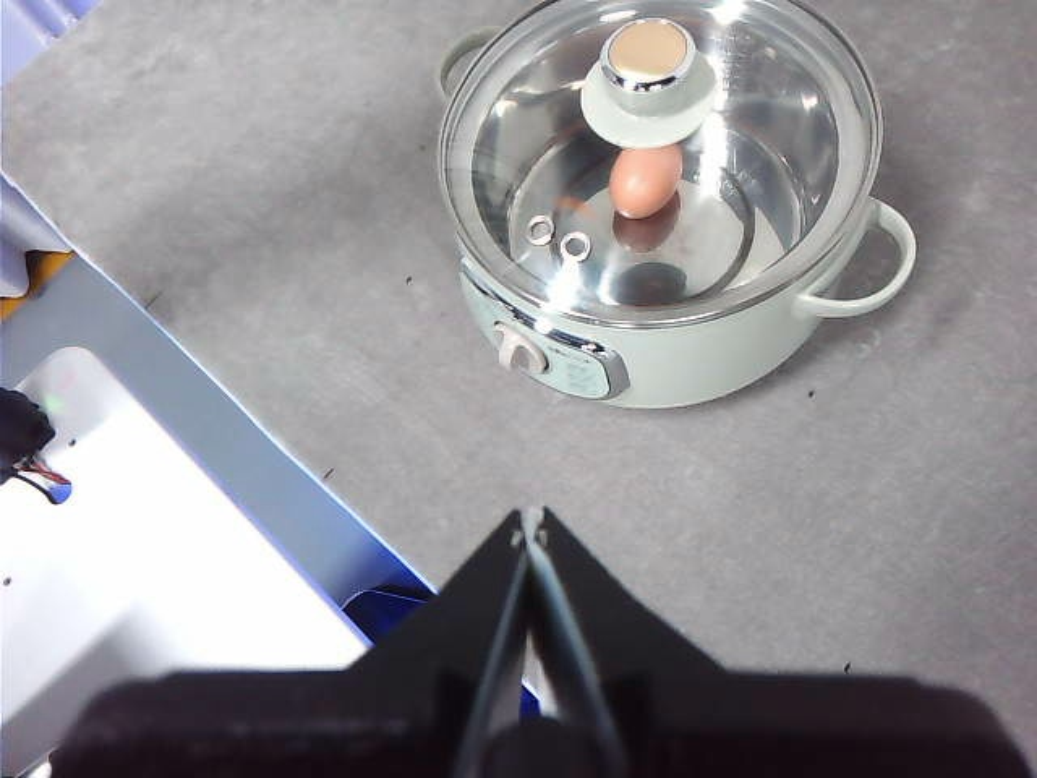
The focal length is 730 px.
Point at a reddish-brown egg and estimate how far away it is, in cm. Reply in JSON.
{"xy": [644, 180], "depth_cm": 45.5}
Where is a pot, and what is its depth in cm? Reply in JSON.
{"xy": [699, 349], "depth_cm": 38.3}
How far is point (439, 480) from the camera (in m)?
0.493
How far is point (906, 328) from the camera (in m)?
0.483
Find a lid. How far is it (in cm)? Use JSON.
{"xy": [658, 72], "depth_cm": 34.7}
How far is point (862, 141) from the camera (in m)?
0.382
